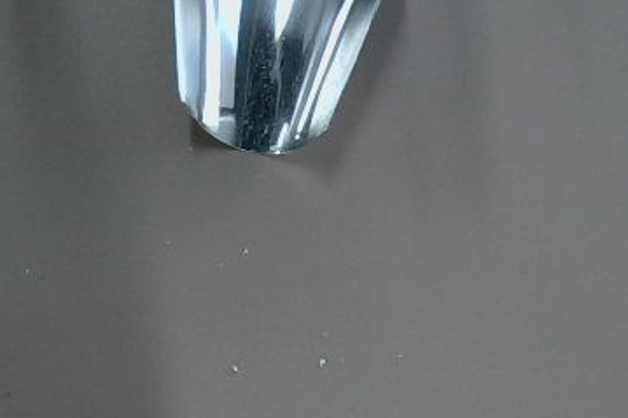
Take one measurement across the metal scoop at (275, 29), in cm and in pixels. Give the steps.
Actual size ~ 8.3 cm
Endpoints: (175, 29), (368, 29)
Apparent size = 368 - 175 = 193 px
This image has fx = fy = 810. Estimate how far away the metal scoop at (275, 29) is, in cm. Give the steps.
Distance from the camera = focal length * actual size / apparent size = 810 * 8.3 / 193 = 34.8 cm
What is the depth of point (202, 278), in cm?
37.8
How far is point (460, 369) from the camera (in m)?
0.382
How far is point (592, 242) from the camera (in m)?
0.382
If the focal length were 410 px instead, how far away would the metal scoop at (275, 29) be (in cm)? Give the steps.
Distance from the camera = focal length * actual size / apparent size = 410 * 8.3 / 193 = 17.6 cm
